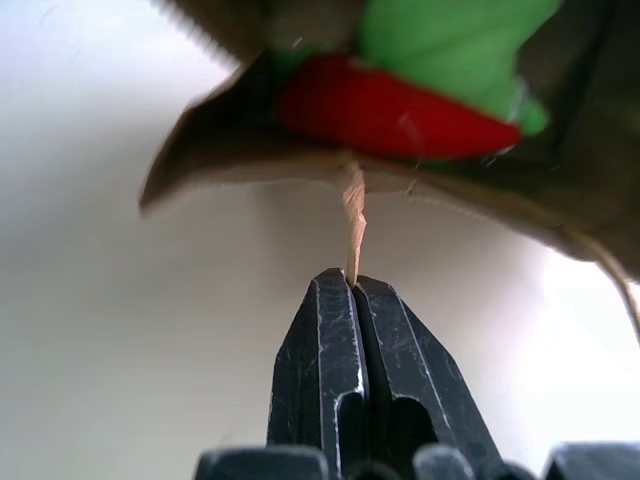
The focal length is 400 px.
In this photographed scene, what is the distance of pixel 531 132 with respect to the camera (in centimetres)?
14.6

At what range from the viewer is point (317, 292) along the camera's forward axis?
7.6cm

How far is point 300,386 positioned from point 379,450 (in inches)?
0.61

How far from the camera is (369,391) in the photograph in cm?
6.0

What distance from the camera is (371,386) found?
0.199 ft

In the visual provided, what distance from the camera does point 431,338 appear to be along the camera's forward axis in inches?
2.65

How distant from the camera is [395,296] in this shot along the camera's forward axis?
0.075m

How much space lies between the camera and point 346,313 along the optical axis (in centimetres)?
7.0

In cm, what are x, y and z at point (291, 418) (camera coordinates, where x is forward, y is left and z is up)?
(5.6, 0.3, -2.5)

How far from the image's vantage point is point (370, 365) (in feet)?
0.206

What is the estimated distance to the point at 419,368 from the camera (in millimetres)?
61

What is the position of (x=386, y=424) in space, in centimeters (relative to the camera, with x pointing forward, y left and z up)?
(5.8, -1.1, -2.7)

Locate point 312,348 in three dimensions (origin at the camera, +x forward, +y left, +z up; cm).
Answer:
(6.3, 0.0, -1.7)
